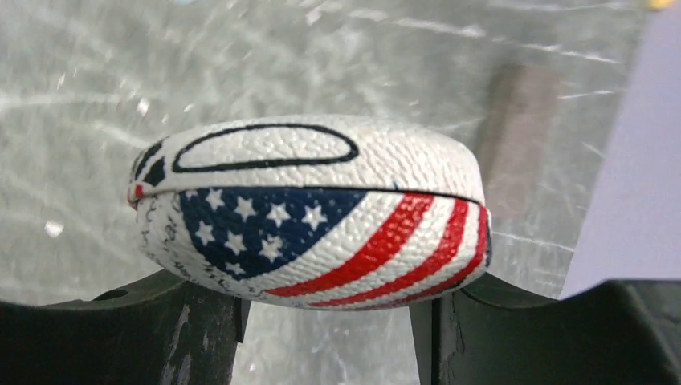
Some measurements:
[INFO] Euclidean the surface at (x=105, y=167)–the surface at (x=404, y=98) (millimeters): 251
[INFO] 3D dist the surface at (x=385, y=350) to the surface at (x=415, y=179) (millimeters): 418
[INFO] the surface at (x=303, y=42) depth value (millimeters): 275
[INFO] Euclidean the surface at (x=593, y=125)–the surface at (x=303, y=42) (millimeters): 410
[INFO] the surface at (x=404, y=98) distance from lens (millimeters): 329
